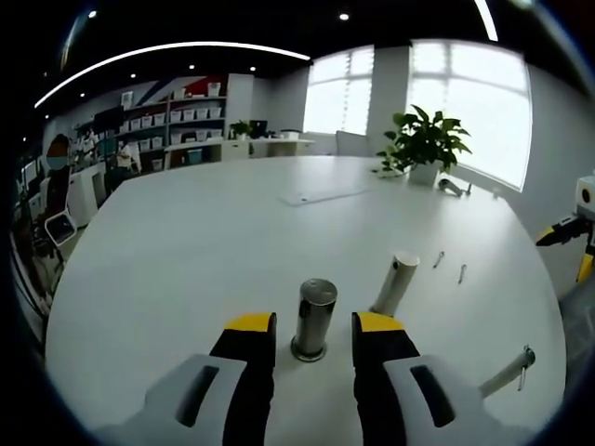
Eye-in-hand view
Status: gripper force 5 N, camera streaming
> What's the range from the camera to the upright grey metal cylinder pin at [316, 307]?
Its depth is about 0.092 m.
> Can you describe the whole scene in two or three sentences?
A two-fingered gripper reaches over a large white table, with a metal cylinder standing between its fingers. Other metal pins and small parts lie on the table, along with a leafy potted plant near the far edge. Behind it is a room with bright windows, shelves full of bins and strip lights on a dark ceiling.
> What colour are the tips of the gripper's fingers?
The fingertips are yellow.
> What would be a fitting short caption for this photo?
Robot gripper at a metal pin
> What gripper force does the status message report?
The reported gripper force is 5 N.
